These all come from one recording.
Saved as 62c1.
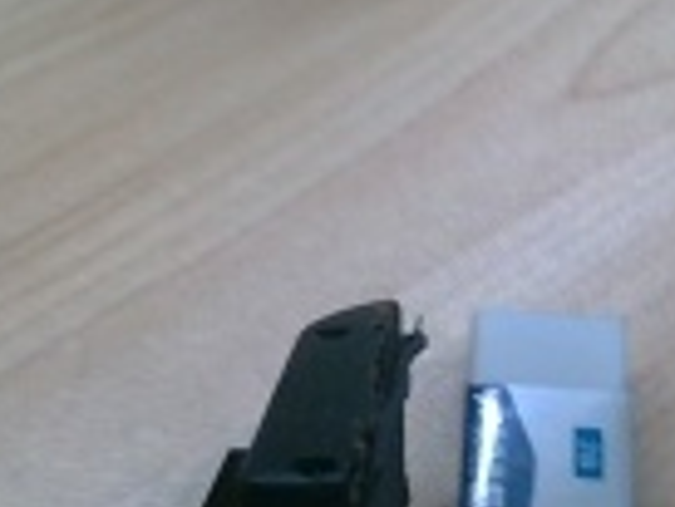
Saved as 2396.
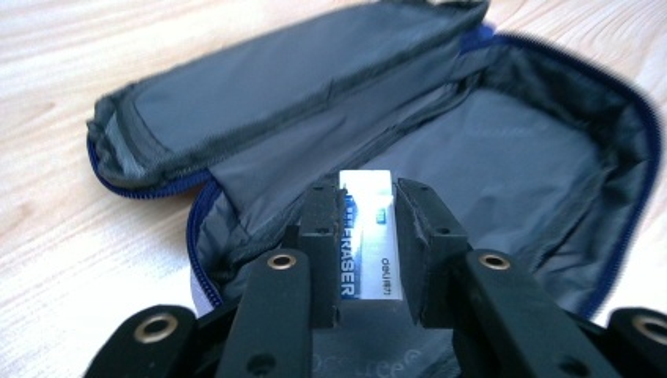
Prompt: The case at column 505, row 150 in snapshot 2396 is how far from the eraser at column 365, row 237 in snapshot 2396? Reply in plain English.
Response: approx 12.7 cm

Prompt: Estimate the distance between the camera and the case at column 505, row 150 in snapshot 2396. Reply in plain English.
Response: 18.7 cm.

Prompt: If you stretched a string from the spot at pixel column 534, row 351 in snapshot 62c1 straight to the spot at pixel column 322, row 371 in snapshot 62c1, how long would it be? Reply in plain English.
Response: About 4.0 cm apart.

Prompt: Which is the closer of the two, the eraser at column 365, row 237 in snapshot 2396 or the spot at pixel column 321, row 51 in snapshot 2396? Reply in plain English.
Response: The eraser at column 365, row 237 in snapshot 2396.

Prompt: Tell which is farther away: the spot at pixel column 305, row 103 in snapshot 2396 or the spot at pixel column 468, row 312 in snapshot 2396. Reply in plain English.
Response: The spot at pixel column 305, row 103 in snapshot 2396, it's more distant.

